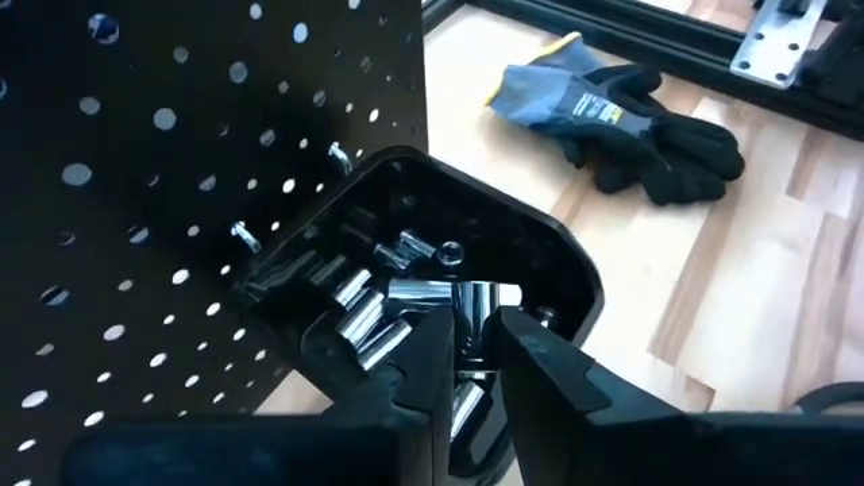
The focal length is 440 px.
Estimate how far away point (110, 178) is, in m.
0.114
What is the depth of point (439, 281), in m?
0.192
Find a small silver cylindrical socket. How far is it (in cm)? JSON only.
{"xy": [375, 348], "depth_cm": 17.5}
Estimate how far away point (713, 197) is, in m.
0.329
